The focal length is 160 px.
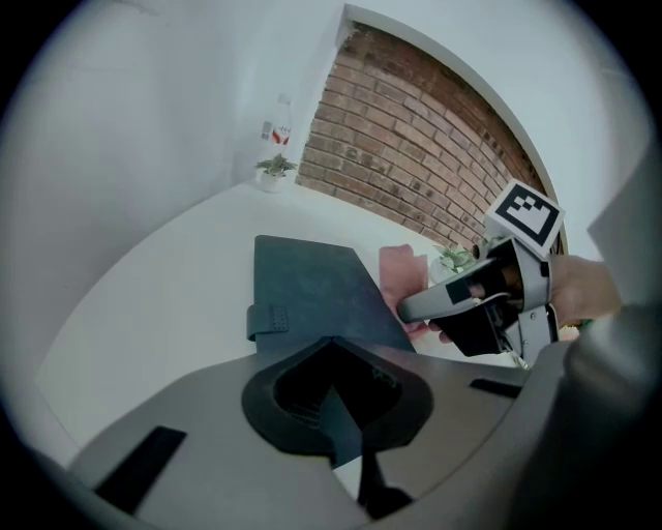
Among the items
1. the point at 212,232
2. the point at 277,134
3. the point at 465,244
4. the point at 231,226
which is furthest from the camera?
the point at 465,244

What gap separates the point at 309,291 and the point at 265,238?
82mm

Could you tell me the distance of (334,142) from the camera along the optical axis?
0.517m

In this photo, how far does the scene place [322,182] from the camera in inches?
24.38

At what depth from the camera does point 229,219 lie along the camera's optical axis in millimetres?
204

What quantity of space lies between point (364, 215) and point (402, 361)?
0.410 m

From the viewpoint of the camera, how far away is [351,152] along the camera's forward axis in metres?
0.540

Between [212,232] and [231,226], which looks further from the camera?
[231,226]

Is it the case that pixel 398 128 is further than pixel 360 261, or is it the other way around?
pixel 398 128

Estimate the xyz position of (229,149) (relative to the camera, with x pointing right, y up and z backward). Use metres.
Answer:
(-0.283, 0.316, -0.330)

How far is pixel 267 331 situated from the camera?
98 millimetres

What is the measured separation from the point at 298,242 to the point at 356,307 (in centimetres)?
10.2

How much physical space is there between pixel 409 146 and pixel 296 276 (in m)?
0.698

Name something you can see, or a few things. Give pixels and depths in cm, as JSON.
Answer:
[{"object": "cloth", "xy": [401, 271], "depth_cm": 16.4}, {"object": "notebook", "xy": [310, 285], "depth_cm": 14.6}, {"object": "brick wall", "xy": [414, 145], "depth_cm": 50.1}]

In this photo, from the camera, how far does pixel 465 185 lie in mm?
571

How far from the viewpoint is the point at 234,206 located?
235mm

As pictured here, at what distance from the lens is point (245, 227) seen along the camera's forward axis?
20.5 cm

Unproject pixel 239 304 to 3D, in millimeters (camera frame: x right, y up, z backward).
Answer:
(-80, -37, -123)
